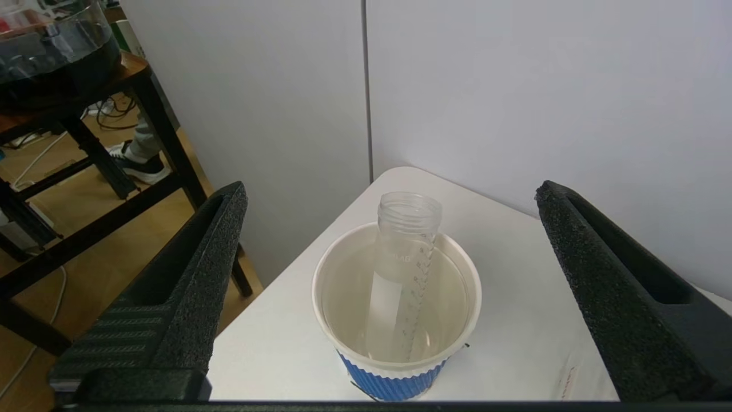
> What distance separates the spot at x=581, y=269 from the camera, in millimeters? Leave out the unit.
98
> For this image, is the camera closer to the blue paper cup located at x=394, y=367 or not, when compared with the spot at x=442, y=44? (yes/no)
yes
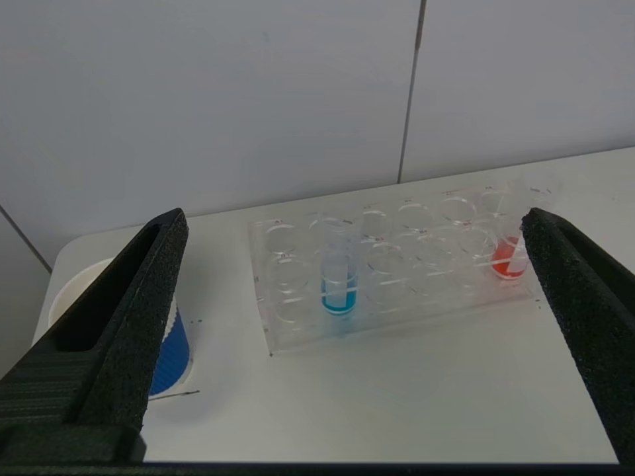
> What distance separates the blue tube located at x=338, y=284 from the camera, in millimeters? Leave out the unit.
319
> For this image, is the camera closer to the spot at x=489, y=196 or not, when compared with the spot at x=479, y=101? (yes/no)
yes
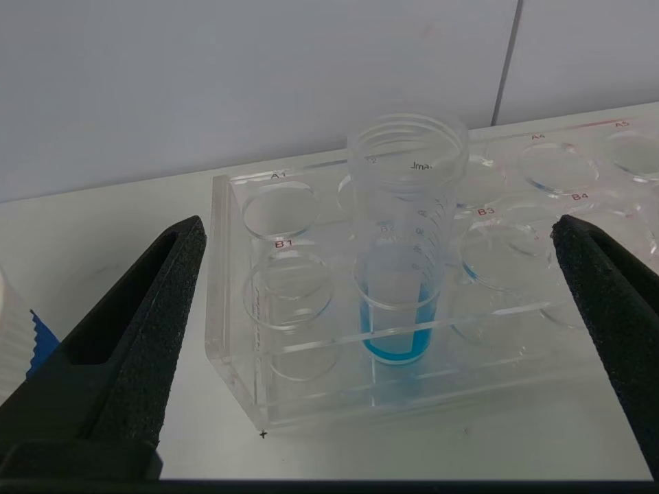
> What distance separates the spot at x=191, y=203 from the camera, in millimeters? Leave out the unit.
287
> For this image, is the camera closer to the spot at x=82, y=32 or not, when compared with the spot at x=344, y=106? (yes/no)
yes
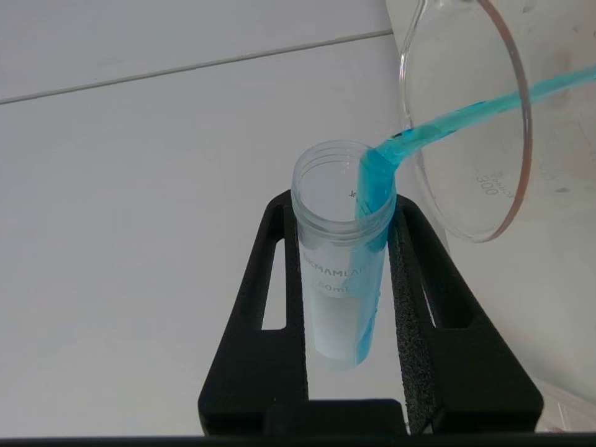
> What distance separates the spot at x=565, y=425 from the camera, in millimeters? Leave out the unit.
245
